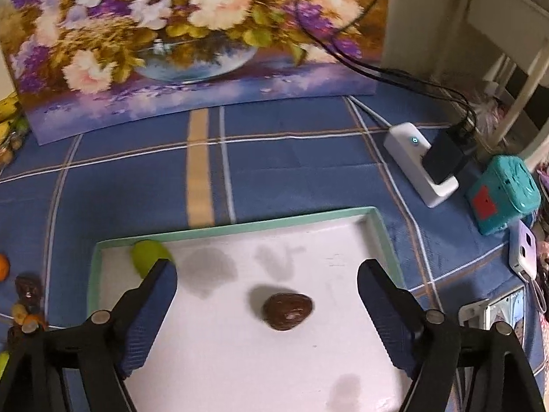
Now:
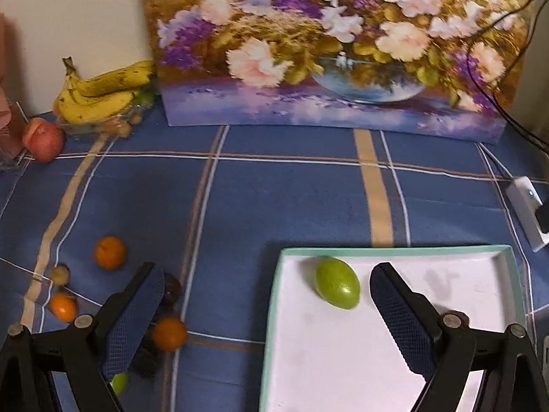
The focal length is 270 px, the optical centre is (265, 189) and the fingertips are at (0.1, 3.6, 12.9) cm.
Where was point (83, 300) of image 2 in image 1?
out of view
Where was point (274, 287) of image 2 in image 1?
[91, 280]
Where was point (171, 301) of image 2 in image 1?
[35, 301]
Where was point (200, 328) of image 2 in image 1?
[58, 323]
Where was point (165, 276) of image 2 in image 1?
[32, 281]
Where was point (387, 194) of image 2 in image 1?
[210, 172]
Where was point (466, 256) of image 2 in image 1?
[313, 226]
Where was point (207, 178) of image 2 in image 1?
[58, 188]
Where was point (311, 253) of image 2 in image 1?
[124, 243]
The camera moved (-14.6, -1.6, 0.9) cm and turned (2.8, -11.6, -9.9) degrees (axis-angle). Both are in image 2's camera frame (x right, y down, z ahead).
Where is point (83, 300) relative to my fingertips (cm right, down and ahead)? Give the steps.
In image 1: out of view, so can't triangulate
Depth ≈ 24.8 cm
Right of the camera ≈ -21.7 cm
Down from the camera ≈ 13.3 cm
Offset = (right, down, depth) - fingertips = (-21.7, 13.3, 24.8) - (0.1, 3.6, 12.9) = (-21.8, 9.7, 11.9) cm
Between the fingers? no
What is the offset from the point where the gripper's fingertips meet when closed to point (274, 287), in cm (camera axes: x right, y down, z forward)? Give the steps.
In image 1: (91, 280)
Lens distortion: too large to triangulate
Depth ≈ 23.1 cm
Right of the camera ≈ 0.9 cm
Down from the camera ≈ 8.8 cm
Offset = (right, down, depth) - fingertips = (0.9, 8.8, 23.1) - (0.1, 3.6, 12.9) = (0.8, 5.2, 10.2) cm
Between the fingers? no
